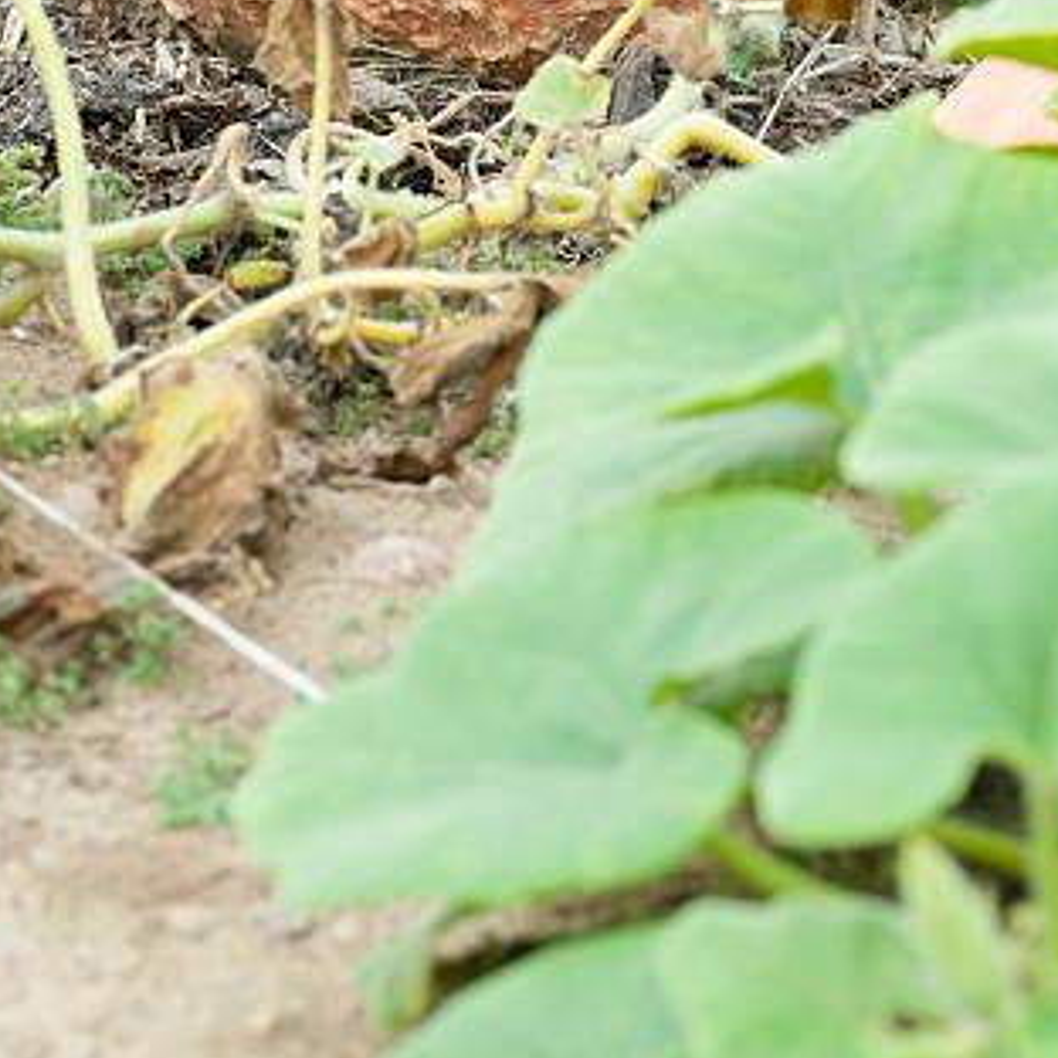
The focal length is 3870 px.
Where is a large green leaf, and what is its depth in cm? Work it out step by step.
Position in the image: (551, 710)
Opposite edges: (279, 873), (849, 527)
Apparent size = sqrt((849 - 279)**2 + (873 - 527)**2) = 667 px
Physical size ~ 21.3 cm
Depth = focal length * physical size / apparent size = 3870 * 21.3 / 667 = 123.6 cm
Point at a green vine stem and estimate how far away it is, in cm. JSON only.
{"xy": [127, 384], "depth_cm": 164.3}
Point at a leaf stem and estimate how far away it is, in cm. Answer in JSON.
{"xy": [59, 103], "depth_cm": 173.8}
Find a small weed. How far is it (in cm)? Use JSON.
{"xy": [45, 686], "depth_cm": 152.3}
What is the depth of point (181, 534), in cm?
158.2
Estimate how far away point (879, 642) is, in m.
1.179
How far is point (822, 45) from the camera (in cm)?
215.8
